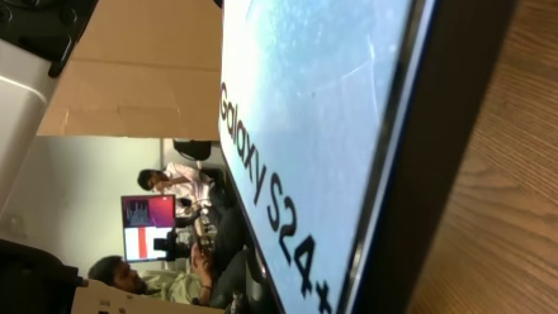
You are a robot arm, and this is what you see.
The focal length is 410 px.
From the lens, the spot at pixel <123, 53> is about 84 centimeters away.
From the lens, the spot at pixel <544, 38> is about 31 centimeters away.
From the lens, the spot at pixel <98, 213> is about 377 centimeters away.
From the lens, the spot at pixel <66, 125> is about 86 centimeters away.
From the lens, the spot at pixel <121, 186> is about 374 centimeters away.
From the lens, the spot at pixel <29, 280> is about 29 centimeters away.
